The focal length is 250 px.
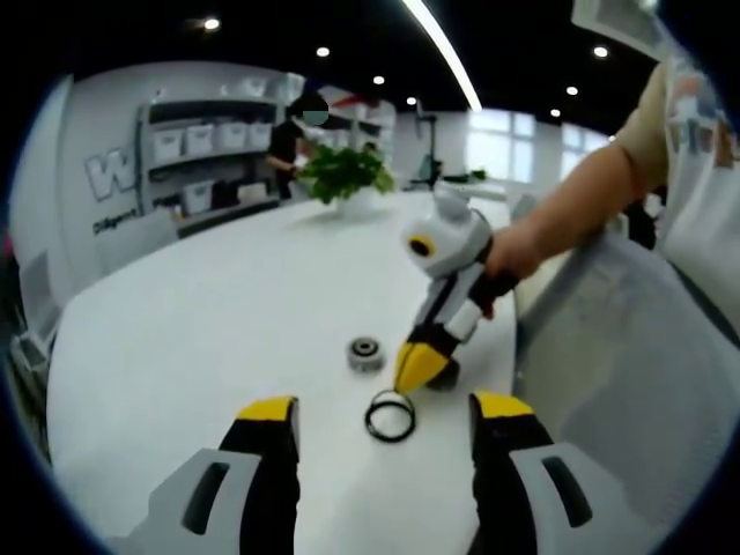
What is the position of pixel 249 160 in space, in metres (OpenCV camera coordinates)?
(-1.483, -1.411, 2.266)

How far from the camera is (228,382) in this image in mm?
228

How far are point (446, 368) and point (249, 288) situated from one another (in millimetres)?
382

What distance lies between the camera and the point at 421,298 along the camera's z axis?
39.8cm

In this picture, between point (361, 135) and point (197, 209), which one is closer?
point (197, 209)

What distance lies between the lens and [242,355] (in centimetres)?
26.9

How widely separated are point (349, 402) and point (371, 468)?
0.242ft

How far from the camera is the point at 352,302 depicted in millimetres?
389

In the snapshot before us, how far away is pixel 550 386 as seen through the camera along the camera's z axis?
222mm

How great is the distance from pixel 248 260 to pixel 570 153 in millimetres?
5520

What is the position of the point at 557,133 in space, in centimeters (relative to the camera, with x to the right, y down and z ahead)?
(353.0, -297.8, 321.9)

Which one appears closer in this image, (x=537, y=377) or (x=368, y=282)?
(x=537, y=377)

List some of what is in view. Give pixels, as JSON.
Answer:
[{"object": "rings", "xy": [391, 416]}]

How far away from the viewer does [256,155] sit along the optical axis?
2.308 metres

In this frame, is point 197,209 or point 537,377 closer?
point 537,377

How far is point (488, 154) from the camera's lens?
4.075 m

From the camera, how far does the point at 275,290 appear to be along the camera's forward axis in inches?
16.61

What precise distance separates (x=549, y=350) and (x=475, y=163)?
5.025 meters
